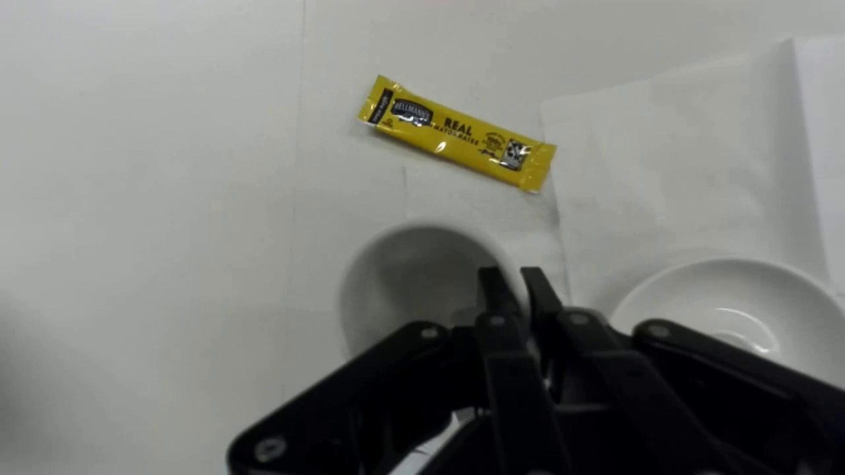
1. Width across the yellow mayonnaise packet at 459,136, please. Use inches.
1.1
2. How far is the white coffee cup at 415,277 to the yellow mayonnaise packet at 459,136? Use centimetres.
9.7
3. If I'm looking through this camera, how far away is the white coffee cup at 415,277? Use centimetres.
20.5
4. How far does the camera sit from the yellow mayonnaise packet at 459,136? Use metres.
0.266
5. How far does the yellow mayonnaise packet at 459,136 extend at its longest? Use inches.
4.4
